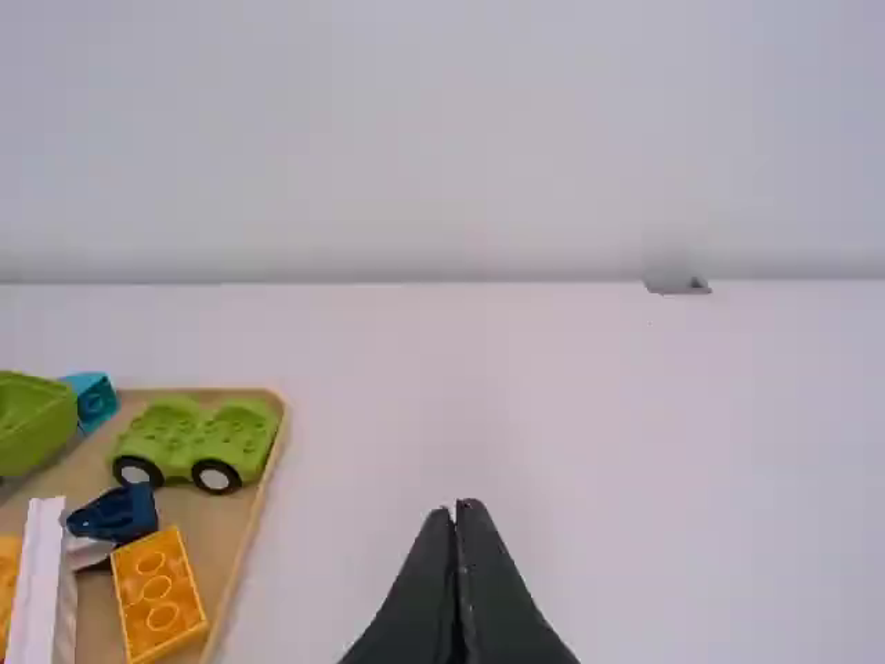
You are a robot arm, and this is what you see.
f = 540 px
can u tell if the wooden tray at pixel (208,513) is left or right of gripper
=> left
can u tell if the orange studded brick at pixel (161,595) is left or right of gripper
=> left
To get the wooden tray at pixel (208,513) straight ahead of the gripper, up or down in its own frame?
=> down
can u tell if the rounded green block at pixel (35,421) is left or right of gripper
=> left
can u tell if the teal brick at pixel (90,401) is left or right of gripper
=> left
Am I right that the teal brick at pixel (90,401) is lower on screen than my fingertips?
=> no
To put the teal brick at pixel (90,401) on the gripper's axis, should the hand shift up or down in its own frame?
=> down
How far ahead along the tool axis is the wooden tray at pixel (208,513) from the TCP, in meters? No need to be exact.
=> 0.17 m
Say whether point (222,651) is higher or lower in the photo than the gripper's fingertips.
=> lower
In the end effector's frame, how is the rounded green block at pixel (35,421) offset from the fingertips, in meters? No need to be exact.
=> left: 0.25 m, then down: 0.11 m, then forward: 0.19 m
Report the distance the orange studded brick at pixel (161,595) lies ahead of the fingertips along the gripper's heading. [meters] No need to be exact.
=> 0.10 m
